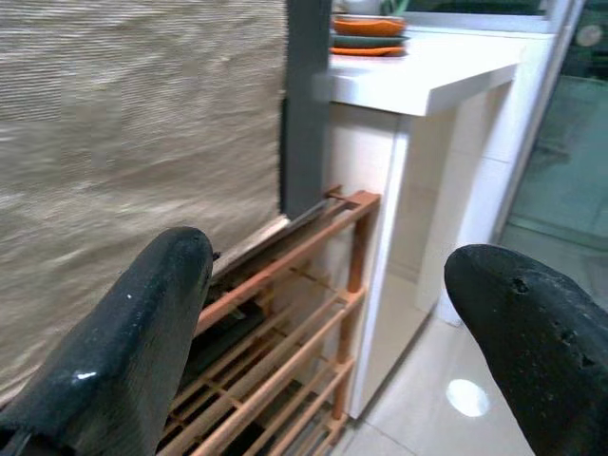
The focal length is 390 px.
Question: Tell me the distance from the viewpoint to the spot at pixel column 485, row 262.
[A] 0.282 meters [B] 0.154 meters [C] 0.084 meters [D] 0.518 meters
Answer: C

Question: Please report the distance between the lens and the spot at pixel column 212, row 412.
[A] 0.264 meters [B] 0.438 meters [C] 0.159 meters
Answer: B

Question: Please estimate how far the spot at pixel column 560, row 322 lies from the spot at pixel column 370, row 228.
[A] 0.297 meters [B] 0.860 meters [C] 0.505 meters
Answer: C

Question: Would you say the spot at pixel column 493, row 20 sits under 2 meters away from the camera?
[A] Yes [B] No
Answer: A

